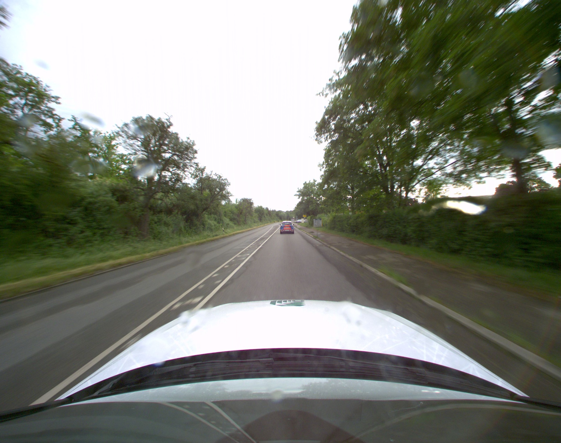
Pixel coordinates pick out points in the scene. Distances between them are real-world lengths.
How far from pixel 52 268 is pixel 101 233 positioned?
6106 millimetres

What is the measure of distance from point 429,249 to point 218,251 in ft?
32.3

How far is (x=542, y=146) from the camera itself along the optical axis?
673cm

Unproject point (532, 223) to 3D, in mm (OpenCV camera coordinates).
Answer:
(6227, 80, 5259)

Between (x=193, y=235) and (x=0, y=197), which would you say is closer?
(x=0, y=197)

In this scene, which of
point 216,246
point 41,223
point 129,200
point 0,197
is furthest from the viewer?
point 129,200

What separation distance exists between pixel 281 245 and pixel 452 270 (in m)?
8.68

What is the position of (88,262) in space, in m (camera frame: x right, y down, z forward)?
(-8.04, 1.70, 8.60)

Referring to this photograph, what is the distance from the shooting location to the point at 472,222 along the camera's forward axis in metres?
6.86

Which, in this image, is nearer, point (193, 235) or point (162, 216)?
point (162, 216)

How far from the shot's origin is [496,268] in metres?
5.28

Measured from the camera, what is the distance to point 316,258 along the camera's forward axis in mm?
8444

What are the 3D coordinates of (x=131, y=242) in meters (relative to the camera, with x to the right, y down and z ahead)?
(-9.99, 1.43, 13.71)

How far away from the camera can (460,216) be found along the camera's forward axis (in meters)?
7.31

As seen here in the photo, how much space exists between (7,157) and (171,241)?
8780 millimetres

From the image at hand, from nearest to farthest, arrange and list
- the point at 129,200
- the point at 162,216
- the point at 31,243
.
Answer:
the point at 31,243, the point at 129,200, the point at 162,216

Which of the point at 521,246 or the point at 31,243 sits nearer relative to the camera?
the point at 521,246

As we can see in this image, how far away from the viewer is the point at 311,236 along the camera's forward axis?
19.3m

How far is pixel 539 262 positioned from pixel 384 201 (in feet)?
24.5

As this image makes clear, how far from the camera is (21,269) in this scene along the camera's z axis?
6.62m

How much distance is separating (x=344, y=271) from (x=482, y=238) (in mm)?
4435

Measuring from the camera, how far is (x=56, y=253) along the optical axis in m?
9.12

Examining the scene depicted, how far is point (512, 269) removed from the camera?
5.04 m
